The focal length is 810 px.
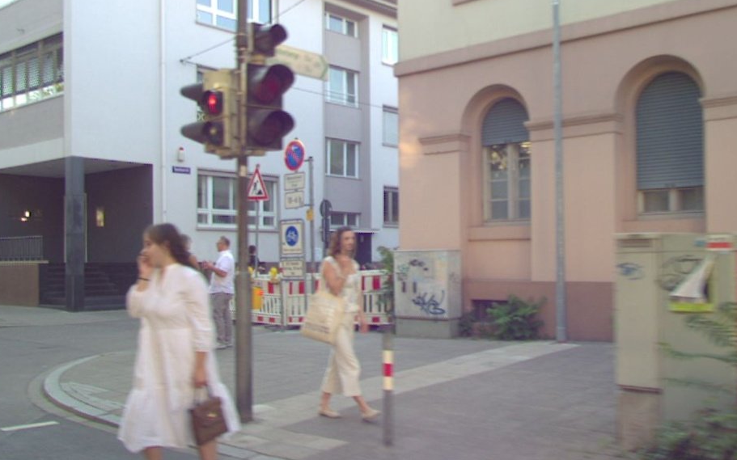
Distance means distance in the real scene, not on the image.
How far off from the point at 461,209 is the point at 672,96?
3.63 meters

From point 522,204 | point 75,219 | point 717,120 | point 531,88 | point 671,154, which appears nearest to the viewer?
point 717,120

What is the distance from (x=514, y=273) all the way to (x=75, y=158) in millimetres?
13482

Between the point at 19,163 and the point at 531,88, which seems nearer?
the point at 531,88

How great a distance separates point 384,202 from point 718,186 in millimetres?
20573

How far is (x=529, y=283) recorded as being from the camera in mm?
12649

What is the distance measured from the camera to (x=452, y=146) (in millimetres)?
13277

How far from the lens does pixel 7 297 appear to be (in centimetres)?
2352

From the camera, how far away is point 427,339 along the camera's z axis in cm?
1302

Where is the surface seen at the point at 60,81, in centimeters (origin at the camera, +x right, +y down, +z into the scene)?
(-856, -402, 2248)

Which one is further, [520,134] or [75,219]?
[75,219]

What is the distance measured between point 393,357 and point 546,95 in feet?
23.7

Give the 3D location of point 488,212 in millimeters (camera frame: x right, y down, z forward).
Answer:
(1998, -287, 13464)

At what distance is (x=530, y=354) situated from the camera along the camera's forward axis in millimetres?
11957

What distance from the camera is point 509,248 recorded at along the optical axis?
12.8 metres

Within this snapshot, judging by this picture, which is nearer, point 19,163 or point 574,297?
point 574,297

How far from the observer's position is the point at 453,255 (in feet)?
43.6

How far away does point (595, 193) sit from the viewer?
11.7 metres

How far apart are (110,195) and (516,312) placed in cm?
1616

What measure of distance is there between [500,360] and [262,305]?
21.6ft

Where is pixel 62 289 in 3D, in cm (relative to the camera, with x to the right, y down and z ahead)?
(-904, 171, 2384)

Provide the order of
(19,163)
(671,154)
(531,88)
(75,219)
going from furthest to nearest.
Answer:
1. (19,163)
2. (75,219)
3. (531,88)
4. (671,154)

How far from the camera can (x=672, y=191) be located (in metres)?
11.4
